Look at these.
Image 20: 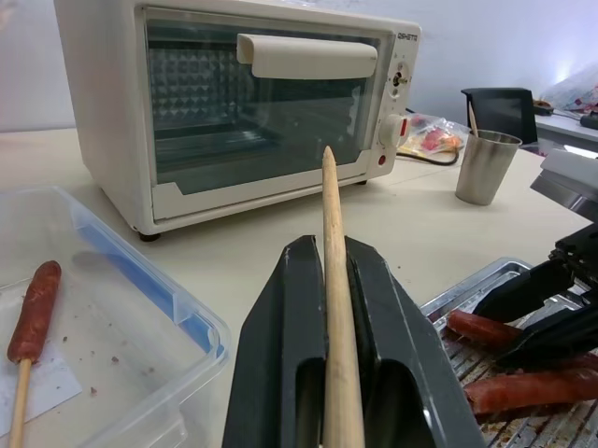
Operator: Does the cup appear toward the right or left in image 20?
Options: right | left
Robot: right
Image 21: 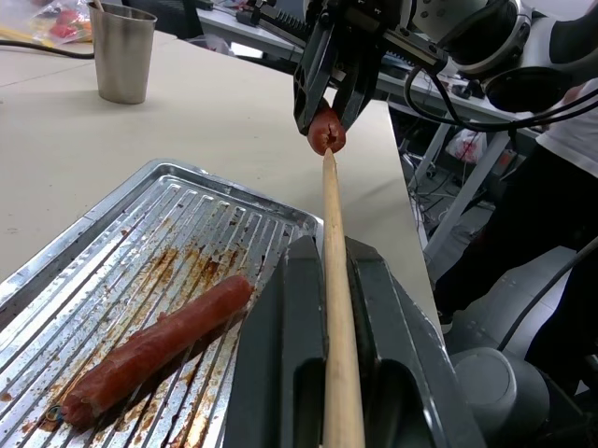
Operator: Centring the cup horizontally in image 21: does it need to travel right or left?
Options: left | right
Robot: right
